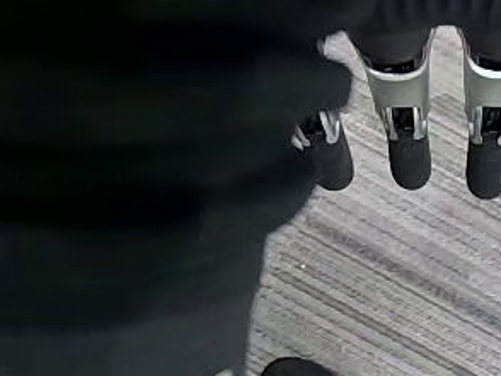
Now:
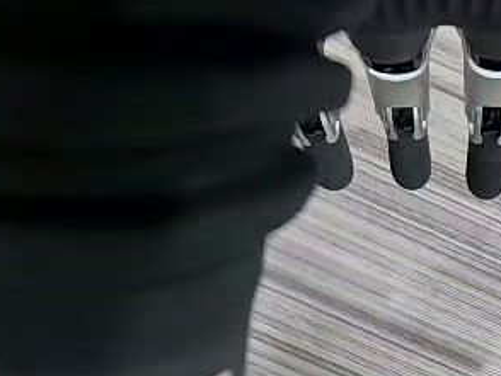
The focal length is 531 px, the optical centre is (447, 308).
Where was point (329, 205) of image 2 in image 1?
hidden
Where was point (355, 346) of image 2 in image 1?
[433, 324]
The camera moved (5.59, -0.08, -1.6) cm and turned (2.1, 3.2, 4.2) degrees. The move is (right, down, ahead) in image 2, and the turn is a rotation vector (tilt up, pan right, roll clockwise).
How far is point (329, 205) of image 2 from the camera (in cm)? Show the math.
In image 1: hidden, so can't triangulate
Depth by eye ~ 60.9 cm
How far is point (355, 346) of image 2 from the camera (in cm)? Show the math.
In image 1: (433, 324)
Lens distortion: small
Without the rotation = (433, 324) rotated by (-2.1, -3.2, -4.2) degrees = (405, 346)
Parallax in x = 405 - 355 = 50 px
Pixels from centre = 405 - 447 = -42 px
Depth = (focal length * move right - pixels from centre * move ahead) / parallax = (531 * 5.59 - (-42) * (-1.6)) / 50 = (2968.29 - 67.2) / 50 = 2901.09 / 50 = 58.0 cm
